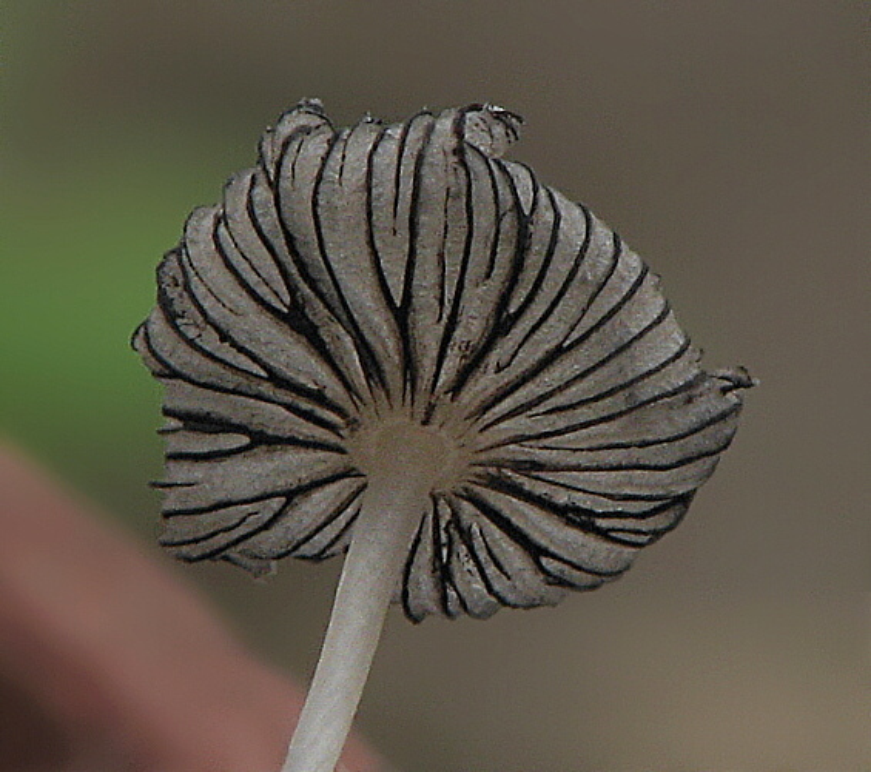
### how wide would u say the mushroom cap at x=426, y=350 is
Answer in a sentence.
To fit around the mushroom cap at x=426, y=350, the fingers should spread 1.4 cm.

